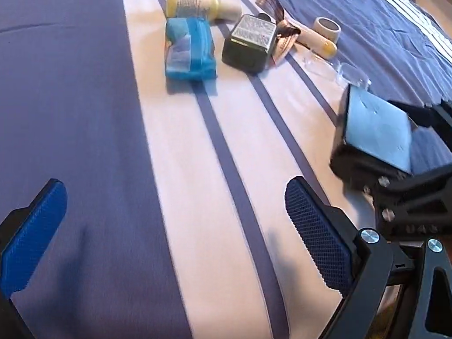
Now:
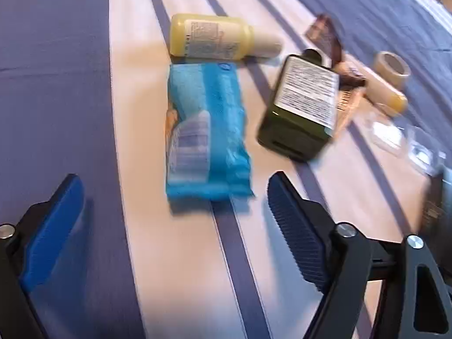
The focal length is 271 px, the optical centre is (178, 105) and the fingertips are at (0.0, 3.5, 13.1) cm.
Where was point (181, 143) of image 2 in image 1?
[174, 51]
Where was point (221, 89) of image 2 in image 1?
[198, 28]
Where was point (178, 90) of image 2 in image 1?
[172, 28]
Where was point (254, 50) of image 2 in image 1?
[222, 14]
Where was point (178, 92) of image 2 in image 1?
[172, 29]
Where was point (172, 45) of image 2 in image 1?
[167, 10]
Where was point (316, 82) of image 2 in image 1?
[260, 27]
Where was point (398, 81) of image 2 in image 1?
[332, 35]
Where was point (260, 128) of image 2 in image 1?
[223, 52]
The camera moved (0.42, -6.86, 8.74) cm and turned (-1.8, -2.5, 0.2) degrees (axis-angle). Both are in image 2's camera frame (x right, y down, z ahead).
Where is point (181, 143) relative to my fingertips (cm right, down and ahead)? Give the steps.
Same point in image 1: (174, 51)
Lens distortion: small
With the camera's turn undone = (174, 51) rotated by (1.8, 2.5, -0.2) degrees = (186, 42)
Disparity in y = 42 - 143 = -101 px
Pixels from centre = 42 - 105 = -63 px
Depth = (focal length * move down - pixels from centre * move ahead) / disparity = (271 * (-6.86) - (-63) * 8.74) / (-101) = (-1859.06 - (-550.62)) / (-101) = -1308.44 / (-101) = 13.0 cm
Right of the camera = (x - centre x) * depth / focal length = (181 - 178) * 13.0 / 271 = 0.1 cm
Down from the camera = (y - centre y) * depth / focal length = (143 - 105) * 13.0 / 271 = 1.8 cm
From the fingertips = (right, down, depth) - fingertips = (0.1, 1.8, 13.0) - (0.0, 3.5, 13.1) = (0.1, -1.7, -0.1) cm
Between the fingers? maybe
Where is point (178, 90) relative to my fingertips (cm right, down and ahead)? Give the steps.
Same point in image 1: (172, 28)
Lens distortion: small
With the camera's turn undone = (172, 28) rotated by (1.8, 2.5, -0.2) degrees = (184, 19)
Disparity in y = 19 - 90 = -71 px
Pixels from centre = 19 - 105 = -86 px
Depth = (focal length * move down - pixels from centre * move ahead) / disparity = (271 * (-6.86) - (-86) * 8.74) / (-71) = (-1859.06 - (-751.64)) / (-71) = -1107.42 / (-71) = 15.6 cm
Right of the camera = (x - centre x) * depth / focal length = (178 - 178) * 15.6 / 271 = 0.0 cm
Down from the camera = (y - centre y) * depth / focal length = (90 - 105) * 15.6 / 271 = -0.9 cm
From the fingertips = (right, down, depth) - fingertips = (0.0, -0.9, 15.6) - (0.0, 3.5, 13.1) = (0.0, -4.4, 2.5) cm
Between the fingers? no
